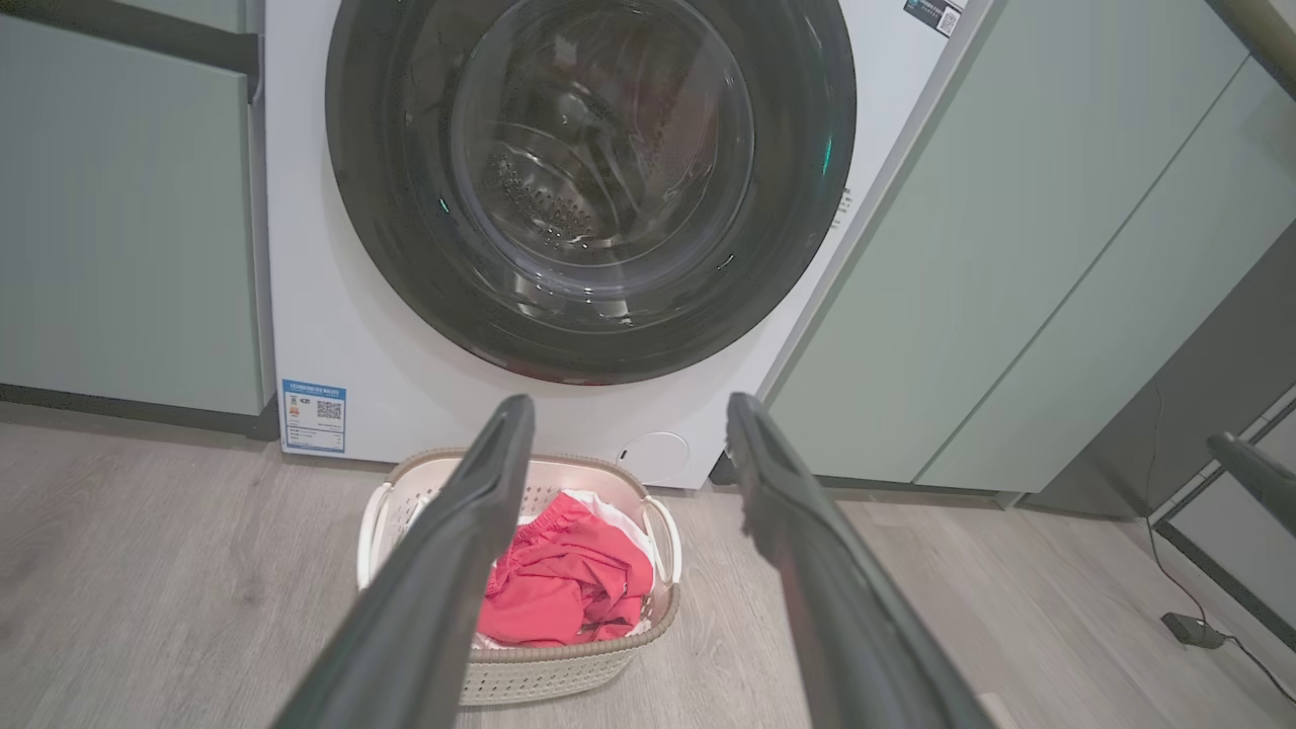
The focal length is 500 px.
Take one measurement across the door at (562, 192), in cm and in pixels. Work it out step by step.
True size ~ 48.2 cm
Edge pixels: (342, 192), (840, 192)
Size in pixels = 840 - 342 = 498 px
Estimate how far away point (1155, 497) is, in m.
1.276
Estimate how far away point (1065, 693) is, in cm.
74.8
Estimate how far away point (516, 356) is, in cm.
56.3
